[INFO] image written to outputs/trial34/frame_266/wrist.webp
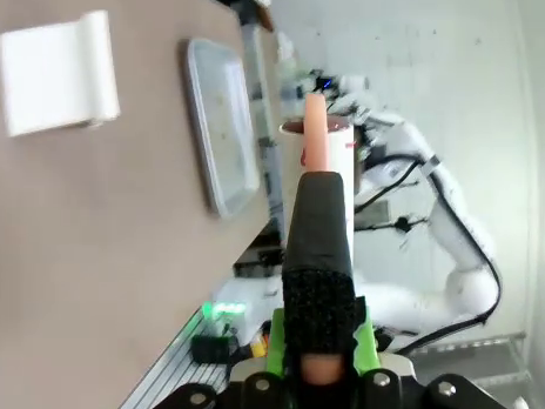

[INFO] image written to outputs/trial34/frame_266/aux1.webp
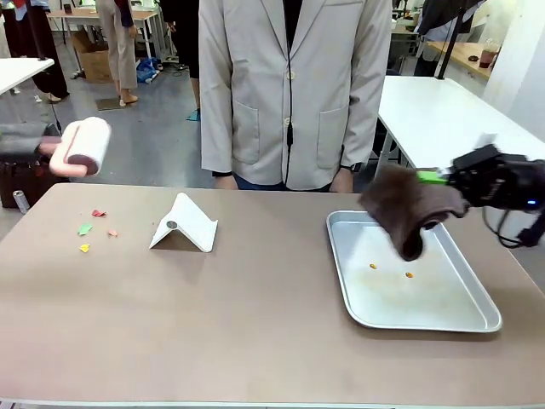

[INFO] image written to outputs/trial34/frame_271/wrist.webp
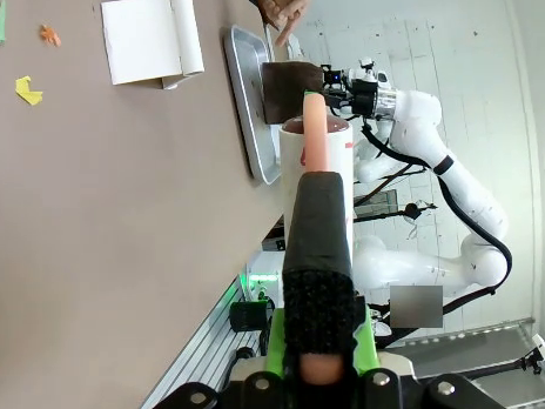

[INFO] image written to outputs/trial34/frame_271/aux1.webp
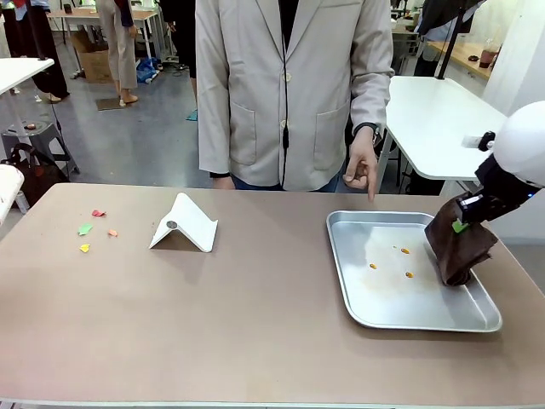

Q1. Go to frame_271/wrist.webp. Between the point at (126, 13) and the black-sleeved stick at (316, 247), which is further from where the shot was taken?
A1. The point at (126, 13) lies farther out.

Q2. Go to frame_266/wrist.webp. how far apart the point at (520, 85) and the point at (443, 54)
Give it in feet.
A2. Just about 2.5 feet.

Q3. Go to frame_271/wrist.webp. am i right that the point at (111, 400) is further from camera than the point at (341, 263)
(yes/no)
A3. yes

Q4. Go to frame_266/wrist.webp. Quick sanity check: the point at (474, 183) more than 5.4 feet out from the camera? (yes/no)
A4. yes

